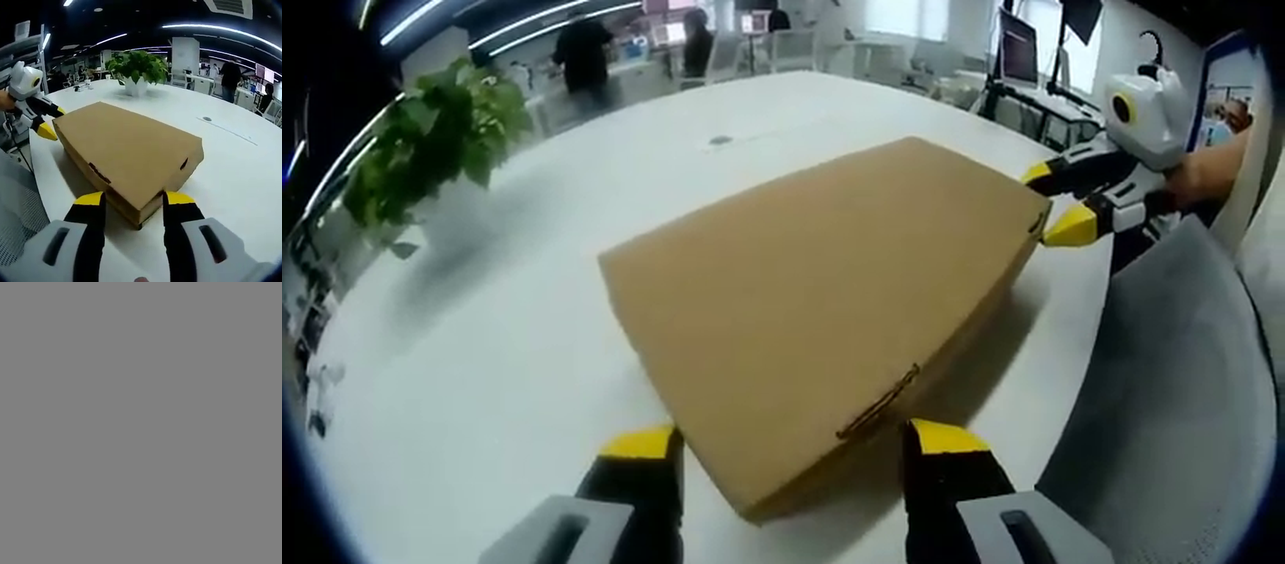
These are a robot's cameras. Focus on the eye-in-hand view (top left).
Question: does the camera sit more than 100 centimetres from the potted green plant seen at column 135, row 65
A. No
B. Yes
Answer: A

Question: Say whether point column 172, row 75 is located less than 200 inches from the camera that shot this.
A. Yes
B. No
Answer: A

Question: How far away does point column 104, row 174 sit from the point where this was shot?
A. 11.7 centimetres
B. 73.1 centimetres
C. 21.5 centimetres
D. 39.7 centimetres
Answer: A

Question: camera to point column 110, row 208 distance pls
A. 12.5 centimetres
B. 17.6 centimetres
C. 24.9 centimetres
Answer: B

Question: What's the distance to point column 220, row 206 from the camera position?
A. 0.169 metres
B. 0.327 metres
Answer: A

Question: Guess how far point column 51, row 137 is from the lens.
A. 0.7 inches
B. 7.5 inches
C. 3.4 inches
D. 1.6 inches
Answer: B

